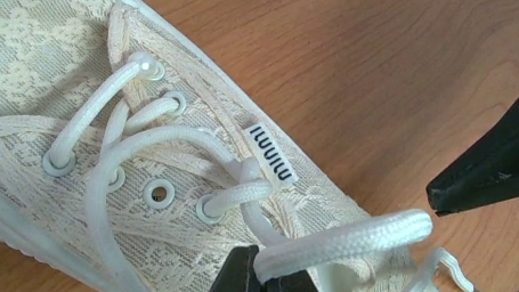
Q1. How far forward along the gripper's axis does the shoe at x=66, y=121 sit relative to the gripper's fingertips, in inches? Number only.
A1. 1.9

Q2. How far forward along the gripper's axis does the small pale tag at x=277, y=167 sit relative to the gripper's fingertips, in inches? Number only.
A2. 2.3

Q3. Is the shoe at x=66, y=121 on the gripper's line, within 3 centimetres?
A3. No

